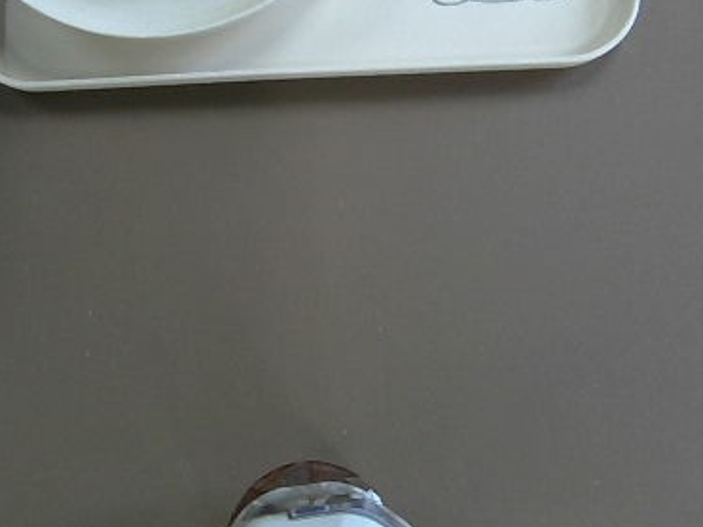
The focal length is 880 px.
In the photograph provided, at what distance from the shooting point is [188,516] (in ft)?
1.201

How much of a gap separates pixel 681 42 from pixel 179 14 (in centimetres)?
22.7

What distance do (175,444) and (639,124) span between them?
246mm

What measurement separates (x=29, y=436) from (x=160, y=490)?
0.062 meters

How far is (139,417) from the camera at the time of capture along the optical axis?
37.3 cm

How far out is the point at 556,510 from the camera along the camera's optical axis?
0.370 meters

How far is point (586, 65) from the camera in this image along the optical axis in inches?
15.87

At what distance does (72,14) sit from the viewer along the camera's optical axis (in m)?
0.383

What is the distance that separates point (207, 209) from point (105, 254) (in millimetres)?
50

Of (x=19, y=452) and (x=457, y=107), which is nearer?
(x=19, y=452)

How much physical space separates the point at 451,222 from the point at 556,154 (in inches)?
2.17

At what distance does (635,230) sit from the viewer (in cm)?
39.0

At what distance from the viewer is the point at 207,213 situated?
0.389 meters

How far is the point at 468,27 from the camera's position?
0.403 m

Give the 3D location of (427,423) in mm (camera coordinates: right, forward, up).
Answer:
(31, 375, -67)

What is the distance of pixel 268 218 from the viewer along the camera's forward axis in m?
0.389

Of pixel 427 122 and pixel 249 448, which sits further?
pixel 427 122

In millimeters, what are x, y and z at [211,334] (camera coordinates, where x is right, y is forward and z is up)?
(-61, 379, -31)

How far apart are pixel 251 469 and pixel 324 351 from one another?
0.192 ft

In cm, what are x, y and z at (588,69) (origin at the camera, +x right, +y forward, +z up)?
(10.5, 40.3, 8.7)
